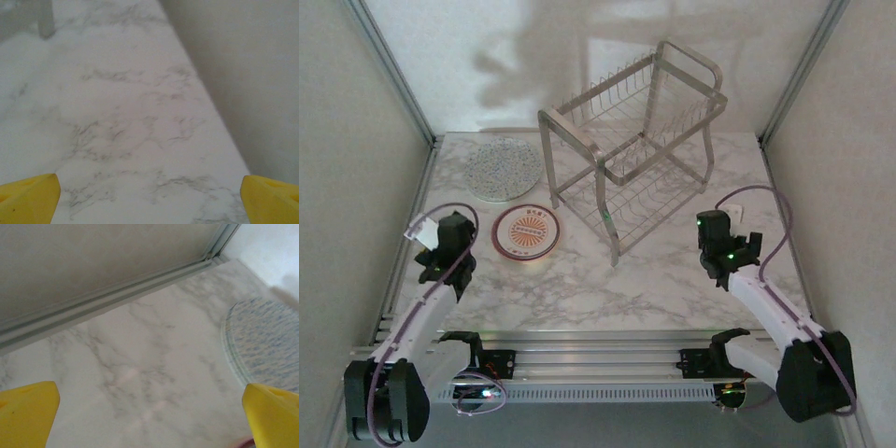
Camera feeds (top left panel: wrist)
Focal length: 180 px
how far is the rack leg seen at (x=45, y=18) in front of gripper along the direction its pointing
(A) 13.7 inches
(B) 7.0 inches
(B) 7.0 inches

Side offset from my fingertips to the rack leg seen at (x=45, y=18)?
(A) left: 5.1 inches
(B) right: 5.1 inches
(A) left: 5.1 inches

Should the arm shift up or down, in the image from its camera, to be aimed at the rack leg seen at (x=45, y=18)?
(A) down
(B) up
(B) up

